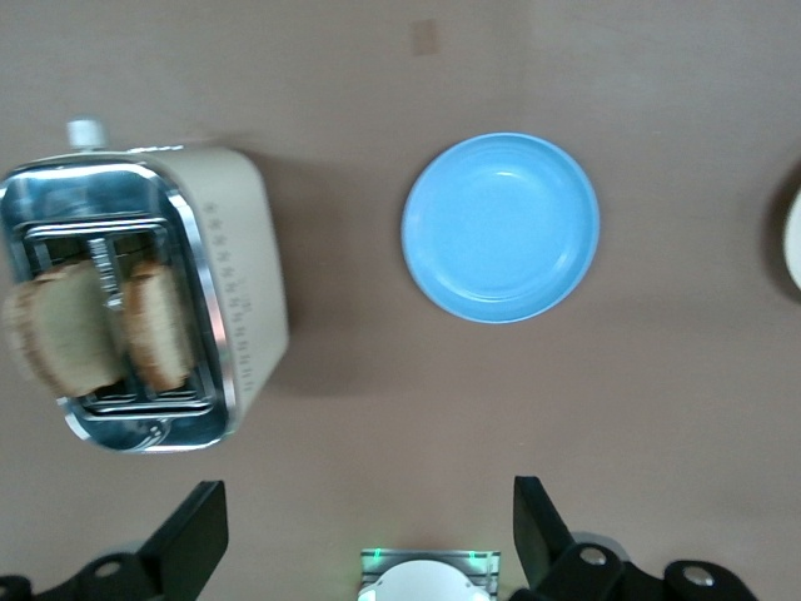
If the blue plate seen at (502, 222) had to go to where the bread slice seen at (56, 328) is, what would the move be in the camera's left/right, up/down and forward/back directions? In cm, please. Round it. 36 cm to the left, 10 cm down, 16 cm back
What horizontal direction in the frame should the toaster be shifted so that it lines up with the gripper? right
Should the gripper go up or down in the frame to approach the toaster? up
